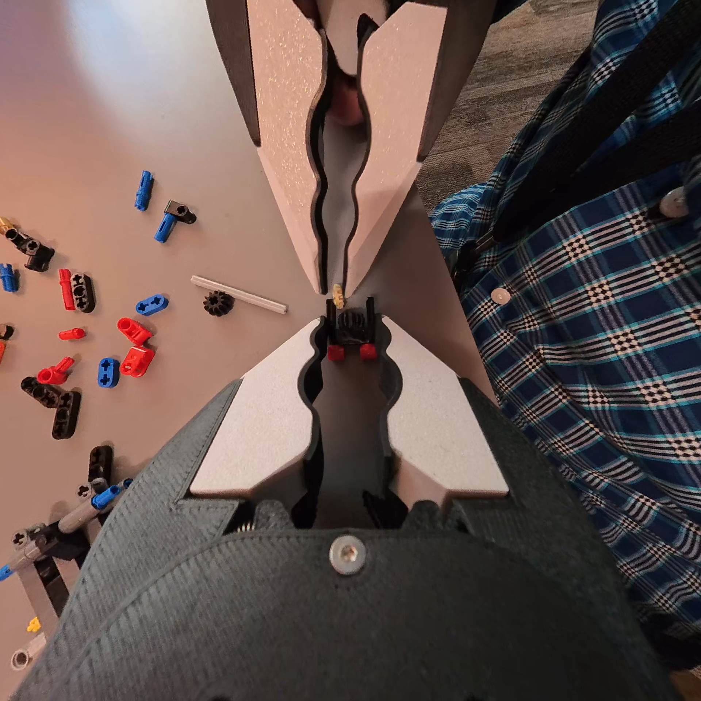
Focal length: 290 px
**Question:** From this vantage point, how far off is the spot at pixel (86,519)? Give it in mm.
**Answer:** About 123 millimeters

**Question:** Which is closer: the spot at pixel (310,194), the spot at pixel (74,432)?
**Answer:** The spot at pixel (310,194)

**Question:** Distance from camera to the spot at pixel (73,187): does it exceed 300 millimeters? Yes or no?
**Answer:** No

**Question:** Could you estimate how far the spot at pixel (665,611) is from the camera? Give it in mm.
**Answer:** About 175 millimeters

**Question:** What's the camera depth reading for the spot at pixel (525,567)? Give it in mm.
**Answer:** About 48 millimeters

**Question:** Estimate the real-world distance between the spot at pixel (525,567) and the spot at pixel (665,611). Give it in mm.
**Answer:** About 235 millimeters

